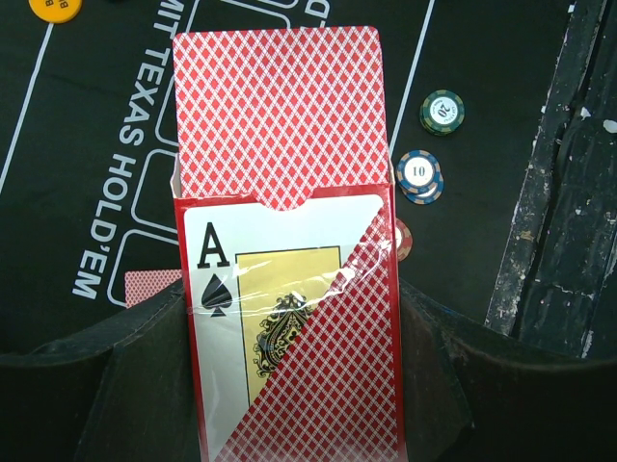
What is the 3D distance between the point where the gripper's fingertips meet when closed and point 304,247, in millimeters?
41

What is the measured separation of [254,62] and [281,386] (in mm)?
97

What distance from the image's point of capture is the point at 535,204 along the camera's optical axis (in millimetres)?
365

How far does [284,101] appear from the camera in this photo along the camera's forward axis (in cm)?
11.4

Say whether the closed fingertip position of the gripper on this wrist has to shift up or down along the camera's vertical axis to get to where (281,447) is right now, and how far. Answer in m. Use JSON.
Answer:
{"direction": "down", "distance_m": 0.046}

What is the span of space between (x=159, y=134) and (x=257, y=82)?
0.27m

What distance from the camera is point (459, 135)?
360 millimetres

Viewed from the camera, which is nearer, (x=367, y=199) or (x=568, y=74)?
(x=367, y=199)

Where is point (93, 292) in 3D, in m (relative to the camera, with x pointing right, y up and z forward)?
(-0.194, -0.054, 0.349)

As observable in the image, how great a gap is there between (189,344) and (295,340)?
0.100 ft

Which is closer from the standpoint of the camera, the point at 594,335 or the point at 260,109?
the point at 260,109

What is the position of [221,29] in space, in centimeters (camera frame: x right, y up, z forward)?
(-7.7, 19.6, 35.9)

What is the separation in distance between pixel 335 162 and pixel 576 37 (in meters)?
0.40

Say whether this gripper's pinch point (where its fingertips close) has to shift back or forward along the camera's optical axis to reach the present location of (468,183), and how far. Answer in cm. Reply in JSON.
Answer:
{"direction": "forward", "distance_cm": 21.0}

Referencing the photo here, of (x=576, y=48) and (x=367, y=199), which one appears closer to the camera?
(x=367, y=199)

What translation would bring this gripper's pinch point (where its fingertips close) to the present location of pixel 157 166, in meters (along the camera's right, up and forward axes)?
(-0.133, 0.081, 0.204)

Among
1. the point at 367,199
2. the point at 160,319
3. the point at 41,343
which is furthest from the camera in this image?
the point at 41,343

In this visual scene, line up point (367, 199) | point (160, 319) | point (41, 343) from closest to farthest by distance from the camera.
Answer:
point (160, 319) < point (367, 199) < point (41, 343)

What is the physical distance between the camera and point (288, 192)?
112 mm

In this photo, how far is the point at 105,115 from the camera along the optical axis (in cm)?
35.4

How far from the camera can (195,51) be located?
11.2 centimetres

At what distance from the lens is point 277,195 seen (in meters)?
0.11

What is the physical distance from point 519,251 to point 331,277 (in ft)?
1.06

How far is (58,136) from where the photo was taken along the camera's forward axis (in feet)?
1.16

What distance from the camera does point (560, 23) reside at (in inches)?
14.43

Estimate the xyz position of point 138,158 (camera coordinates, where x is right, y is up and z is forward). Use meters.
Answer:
(-0.153, 0.071, 0.353)

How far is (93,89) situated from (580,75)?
47.3cm
